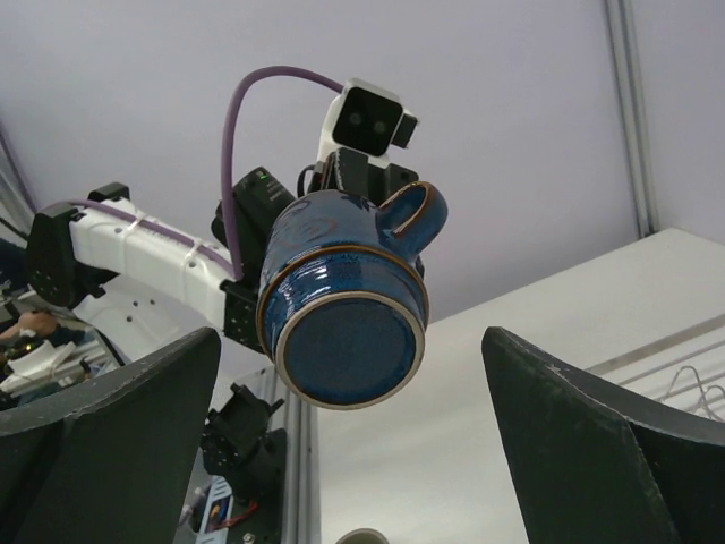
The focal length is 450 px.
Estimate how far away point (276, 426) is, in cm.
70.5
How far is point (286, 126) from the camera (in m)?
0.732
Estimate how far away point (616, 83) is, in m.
0.755
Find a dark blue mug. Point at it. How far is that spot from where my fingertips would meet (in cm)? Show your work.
Where the fingertips would meet: pixel (351, 336), depth: about 14.9 cm
Dark blue mug: pixel (343, 295), depth: about 13.5 cm
Forward = object depth - fingertip depth = 13.5 - 14.9 = -1.4 cm
Right of the fingertips: about -0.2 cm
Down from the fingertips: about -1.4 cm
Distance = sqrt(forward^2 + right^2 + down^2) = sqrt((-1.4)^2 + (-0.2)^2 + (-1.4)^2) = 2.0 cm
